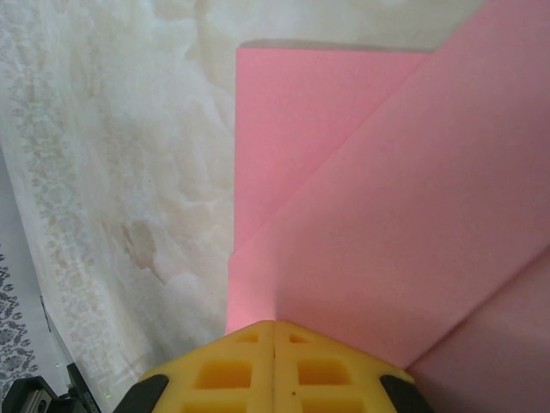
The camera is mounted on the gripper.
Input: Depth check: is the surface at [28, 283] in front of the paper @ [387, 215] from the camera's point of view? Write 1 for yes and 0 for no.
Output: 0
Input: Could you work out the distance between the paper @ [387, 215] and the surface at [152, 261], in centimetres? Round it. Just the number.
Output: 12
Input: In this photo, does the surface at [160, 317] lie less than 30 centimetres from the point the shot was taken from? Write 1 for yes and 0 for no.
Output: 1
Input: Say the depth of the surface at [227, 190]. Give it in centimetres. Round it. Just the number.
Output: 10
